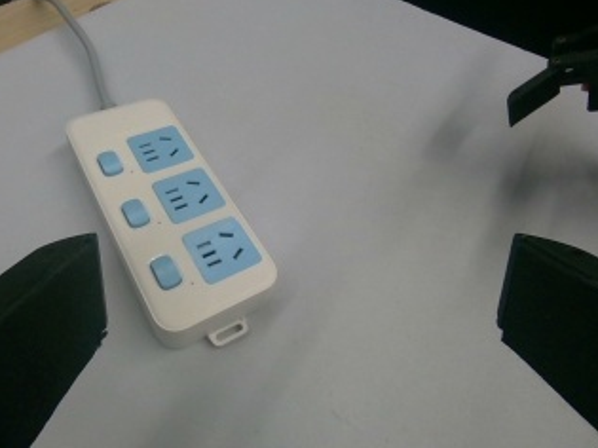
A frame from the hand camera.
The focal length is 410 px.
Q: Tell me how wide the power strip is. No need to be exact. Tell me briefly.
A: The width of the power strip is 3 inches.
